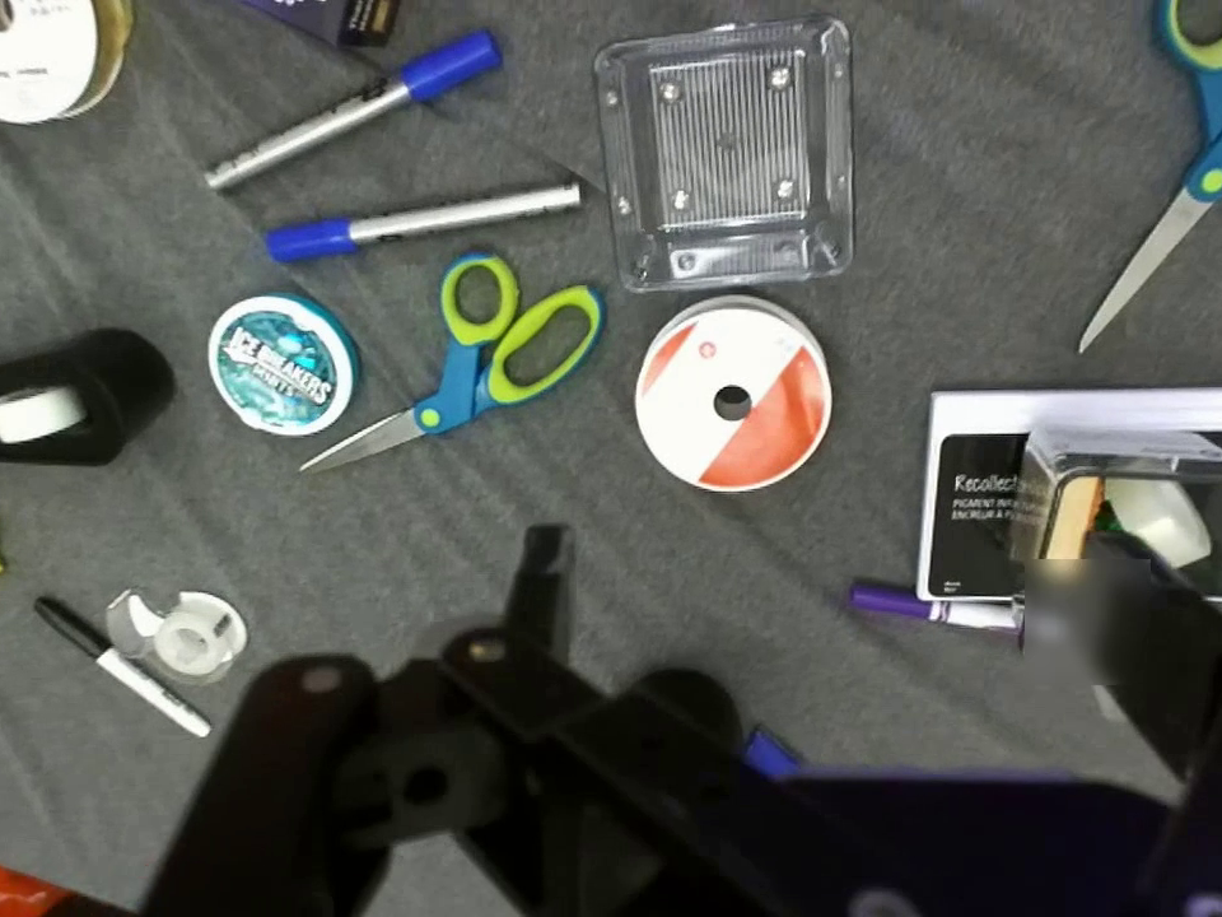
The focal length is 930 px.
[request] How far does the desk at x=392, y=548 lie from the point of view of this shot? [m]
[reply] Its depth is about 0.562 meters.
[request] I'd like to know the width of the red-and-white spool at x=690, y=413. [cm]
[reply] Around 10.0 centimeters across.
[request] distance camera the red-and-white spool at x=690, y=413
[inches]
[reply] Around 19.1 inches.
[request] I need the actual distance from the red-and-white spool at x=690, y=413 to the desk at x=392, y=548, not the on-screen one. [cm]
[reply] Roughly 20.8 centimeters.
